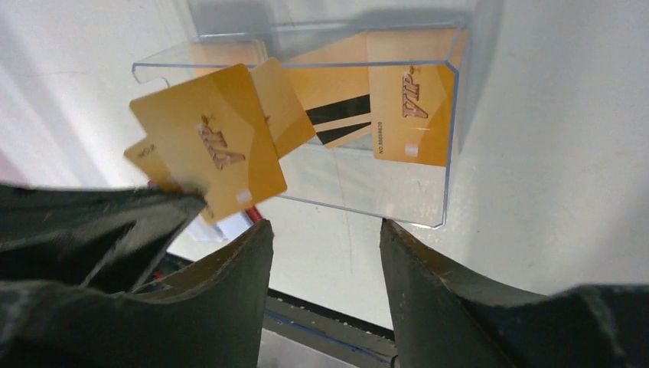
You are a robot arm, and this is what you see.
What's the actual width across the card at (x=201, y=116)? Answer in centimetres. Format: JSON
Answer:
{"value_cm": 5.3}
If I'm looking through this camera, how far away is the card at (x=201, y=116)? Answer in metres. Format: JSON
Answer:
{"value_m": 0.154}
